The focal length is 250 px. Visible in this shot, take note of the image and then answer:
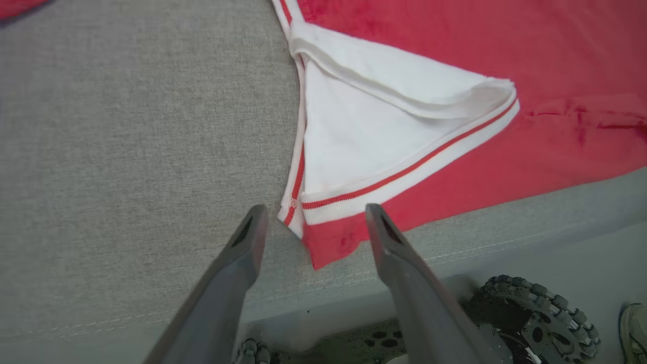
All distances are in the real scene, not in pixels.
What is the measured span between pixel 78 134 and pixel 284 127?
104mm

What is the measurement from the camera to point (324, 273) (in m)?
0.158

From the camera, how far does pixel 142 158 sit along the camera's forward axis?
124mm

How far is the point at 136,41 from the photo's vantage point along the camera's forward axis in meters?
0.127

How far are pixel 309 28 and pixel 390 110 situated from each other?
0.069 meters

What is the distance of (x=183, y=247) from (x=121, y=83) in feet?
0.301

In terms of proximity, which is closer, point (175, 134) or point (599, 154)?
point (175, 134)

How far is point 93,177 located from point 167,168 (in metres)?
0.034

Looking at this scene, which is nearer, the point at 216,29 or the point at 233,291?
the point at 233,291

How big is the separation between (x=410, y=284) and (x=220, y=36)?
159mm

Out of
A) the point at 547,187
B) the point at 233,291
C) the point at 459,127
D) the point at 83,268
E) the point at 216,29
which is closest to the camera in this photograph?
the point at 233,291

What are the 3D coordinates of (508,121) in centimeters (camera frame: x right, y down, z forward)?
(13.1, -5.2, 17.2)

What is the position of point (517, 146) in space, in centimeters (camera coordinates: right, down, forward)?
(15.2, -3.7, 19.0)

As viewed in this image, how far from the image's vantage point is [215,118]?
135mm

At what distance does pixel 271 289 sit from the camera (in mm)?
150

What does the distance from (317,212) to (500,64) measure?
185 millimetres

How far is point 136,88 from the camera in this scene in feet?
0.412

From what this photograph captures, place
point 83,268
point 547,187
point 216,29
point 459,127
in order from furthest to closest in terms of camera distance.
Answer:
1. point 547,187
2. point 459,127
3. point 216,29
4. point 83,268

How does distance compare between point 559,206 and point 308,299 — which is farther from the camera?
point 559,206

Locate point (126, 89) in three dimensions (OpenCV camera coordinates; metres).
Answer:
(-0.103, -0.054, 0.124)

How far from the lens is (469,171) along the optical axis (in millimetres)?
180

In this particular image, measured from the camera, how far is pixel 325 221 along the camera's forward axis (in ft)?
0.488

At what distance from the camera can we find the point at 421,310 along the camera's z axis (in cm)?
6.4
